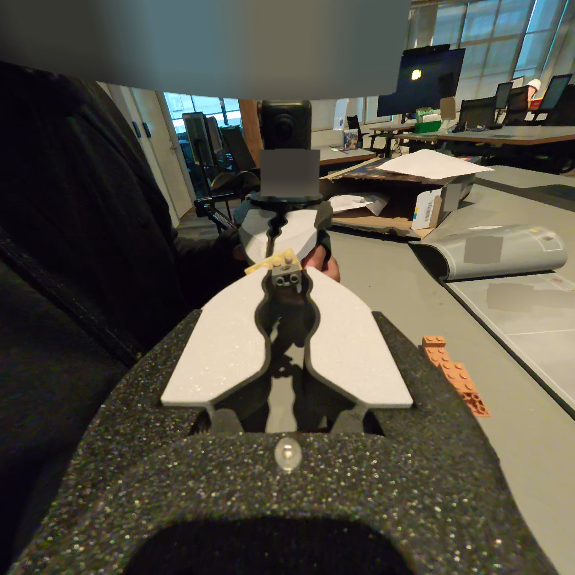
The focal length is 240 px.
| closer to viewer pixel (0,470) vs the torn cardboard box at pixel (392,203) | pixel (0,470) |
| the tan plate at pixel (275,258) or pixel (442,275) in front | the tan plate at pixel (275,258) |
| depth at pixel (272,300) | 30.8cm |
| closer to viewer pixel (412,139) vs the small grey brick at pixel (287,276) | the small grey brick at pixel (287,276) |
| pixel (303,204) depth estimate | 22.3cm |
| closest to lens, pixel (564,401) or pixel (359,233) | pixel (564,401) |
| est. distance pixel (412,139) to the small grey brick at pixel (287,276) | 393.0cm |
